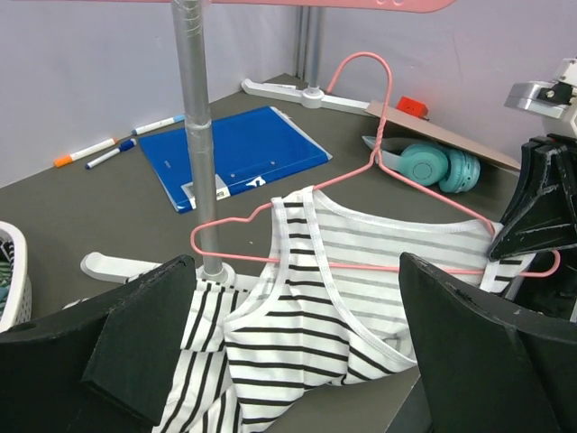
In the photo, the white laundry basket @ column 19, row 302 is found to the left of the gripper.
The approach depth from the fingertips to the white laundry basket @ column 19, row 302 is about 8.6 cm.
